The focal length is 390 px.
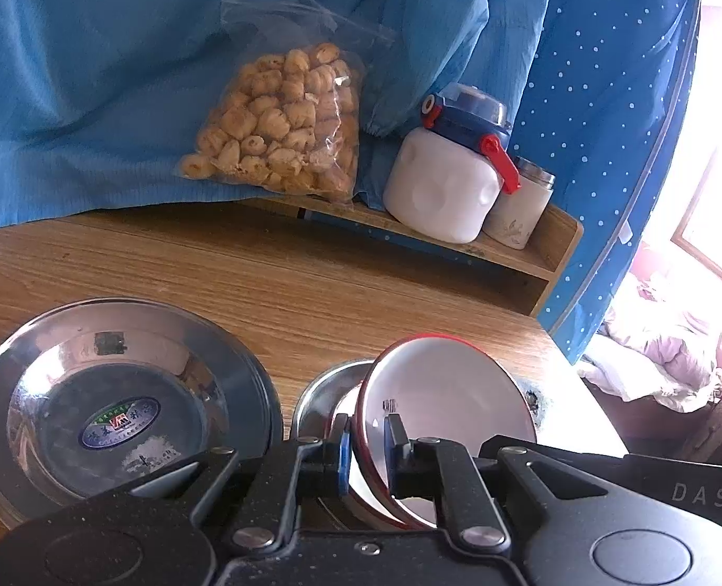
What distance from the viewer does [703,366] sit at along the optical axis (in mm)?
1105

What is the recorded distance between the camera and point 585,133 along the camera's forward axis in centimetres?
45.5

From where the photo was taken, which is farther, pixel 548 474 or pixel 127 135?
pixel 127 135

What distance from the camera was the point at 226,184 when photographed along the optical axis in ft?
1.122

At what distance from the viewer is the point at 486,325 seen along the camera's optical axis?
0.418 m

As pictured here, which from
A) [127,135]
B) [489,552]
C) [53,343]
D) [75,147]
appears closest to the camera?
[489,552]

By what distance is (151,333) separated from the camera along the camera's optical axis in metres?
0.211

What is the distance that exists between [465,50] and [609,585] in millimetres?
447

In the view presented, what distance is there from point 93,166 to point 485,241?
453 mm

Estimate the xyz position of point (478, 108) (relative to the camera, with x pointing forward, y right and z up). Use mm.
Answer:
(345, 114, 185)

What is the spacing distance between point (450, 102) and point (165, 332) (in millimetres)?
319

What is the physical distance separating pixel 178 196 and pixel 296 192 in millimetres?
118

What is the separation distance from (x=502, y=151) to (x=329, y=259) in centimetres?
21.5

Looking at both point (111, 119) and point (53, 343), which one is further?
point (111, 119)

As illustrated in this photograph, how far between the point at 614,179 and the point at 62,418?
0.653 metres

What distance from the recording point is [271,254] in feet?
1.310

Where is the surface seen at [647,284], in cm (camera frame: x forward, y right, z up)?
(201.4, 181.3, 10.1)

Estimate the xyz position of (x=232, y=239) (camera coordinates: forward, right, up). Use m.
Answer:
(0.402, -0.137, 0.058)

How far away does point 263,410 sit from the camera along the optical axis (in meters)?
0.185

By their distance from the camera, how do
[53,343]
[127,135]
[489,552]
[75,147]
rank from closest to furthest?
[489,552] < [53,343] < [75,147] < [127,135]

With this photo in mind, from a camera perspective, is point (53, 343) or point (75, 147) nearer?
point (53, 343)

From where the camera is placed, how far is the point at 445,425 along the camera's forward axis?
16.6cm

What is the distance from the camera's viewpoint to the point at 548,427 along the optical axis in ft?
0.961
